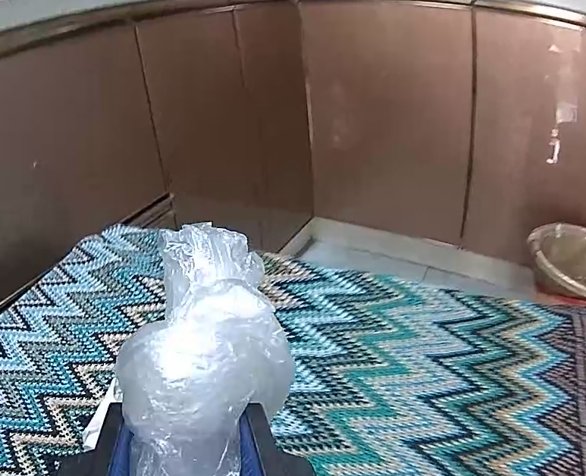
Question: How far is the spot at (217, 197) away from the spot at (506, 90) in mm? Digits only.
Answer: 740

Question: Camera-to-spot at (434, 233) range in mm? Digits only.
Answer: 1280

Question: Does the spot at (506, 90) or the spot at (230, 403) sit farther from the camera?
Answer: spot at (506, 90)

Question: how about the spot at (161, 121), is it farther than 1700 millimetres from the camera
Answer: No

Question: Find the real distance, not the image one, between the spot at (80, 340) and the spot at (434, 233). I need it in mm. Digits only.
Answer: 1079

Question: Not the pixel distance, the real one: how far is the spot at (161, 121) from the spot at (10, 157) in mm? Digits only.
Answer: 297

